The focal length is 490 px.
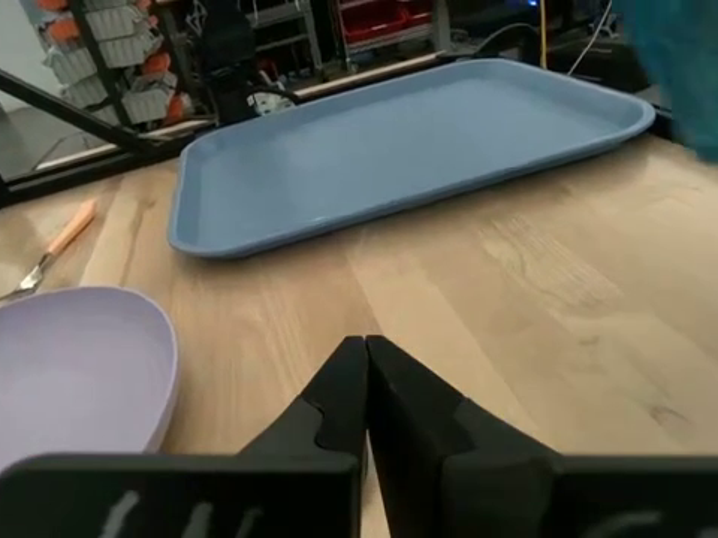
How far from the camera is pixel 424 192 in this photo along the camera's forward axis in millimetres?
390

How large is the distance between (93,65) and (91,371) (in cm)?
252.8

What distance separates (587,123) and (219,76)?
1.472ft

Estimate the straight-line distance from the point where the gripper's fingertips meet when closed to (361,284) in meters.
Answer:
0.226

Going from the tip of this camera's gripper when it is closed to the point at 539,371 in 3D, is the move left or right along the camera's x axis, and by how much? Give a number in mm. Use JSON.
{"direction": "right", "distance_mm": 90}

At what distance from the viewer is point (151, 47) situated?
2.492m

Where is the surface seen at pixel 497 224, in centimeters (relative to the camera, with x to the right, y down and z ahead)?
(10.1, -3.3, 36.7)

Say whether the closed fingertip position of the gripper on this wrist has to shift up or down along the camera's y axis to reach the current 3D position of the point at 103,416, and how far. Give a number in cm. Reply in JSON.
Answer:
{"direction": "down", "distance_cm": 6.8}

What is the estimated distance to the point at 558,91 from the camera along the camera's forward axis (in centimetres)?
53.0

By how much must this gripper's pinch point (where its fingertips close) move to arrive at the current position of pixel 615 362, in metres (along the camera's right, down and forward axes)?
(0.126, 0.027, 0.139)

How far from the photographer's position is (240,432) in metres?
0.249

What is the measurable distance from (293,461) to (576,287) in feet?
0.972

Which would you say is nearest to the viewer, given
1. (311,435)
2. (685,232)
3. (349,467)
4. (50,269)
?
(349,467)

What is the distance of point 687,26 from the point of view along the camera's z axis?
208 mm

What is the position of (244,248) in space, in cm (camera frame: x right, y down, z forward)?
(-9.0, -1.6, 37.1)

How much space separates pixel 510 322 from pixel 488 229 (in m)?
0.102

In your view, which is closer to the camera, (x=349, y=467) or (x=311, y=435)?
(x=349, y=467)

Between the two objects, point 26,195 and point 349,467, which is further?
point 26,195

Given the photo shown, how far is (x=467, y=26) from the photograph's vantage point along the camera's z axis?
2.940 metres

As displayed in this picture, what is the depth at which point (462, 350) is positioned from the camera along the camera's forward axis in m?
0.272

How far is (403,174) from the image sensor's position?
1.509 feet

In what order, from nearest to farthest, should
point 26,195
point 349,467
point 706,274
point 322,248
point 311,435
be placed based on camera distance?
point 349,467
point 311,435
point 706,274
point 322,248
point 26,195

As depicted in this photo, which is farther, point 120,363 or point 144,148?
point 144,148

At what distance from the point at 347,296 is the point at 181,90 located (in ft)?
10.208

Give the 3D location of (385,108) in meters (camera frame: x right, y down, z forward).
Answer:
(0.032, -0.208, 0.627)

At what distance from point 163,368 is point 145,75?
9.206 feet

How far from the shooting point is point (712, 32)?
0.661 feet
